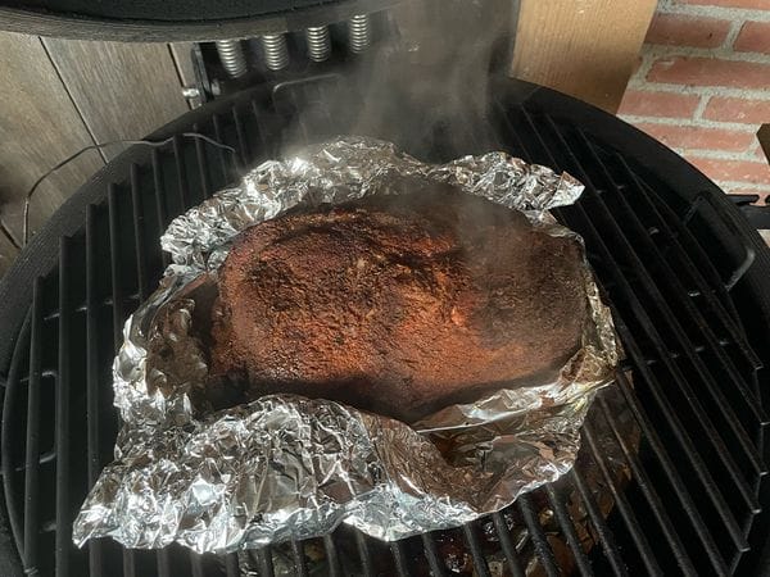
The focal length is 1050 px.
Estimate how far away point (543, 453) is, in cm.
64.9
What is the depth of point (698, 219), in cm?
78.3
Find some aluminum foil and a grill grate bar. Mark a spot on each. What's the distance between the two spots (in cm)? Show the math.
Aluminum foil: pixel (324, 437), depth ≈ 62.5 cm
Grill grate bar: pixel (630, 394), depth ≈ 69.1 cm
Offset across the image ≈ 19.8 cm
Depth offset = 69.1 - 62.5 = 6.6 cm
Distance = sqrt(offset across the image^2 + depth offset^2) = sqrt(19.8^2 + 6.6^2) = 20.9 cm
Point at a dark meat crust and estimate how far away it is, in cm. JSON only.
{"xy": [398, 301], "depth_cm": 64.7}
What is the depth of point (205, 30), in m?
0.68
